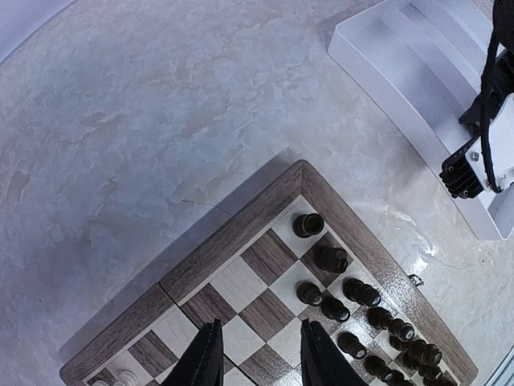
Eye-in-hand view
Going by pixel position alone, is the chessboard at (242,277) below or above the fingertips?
above
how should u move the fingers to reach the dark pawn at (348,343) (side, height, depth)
right: 6.4 cm; down: 8.7 cm; forward: 4.9 cm
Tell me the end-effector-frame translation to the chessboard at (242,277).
left: 1.2 cm; down: 5.2 cm; forward: 8.7 cm
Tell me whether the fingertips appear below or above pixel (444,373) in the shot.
above
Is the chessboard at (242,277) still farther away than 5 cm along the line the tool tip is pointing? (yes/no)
yes
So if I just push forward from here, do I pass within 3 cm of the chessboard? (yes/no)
no
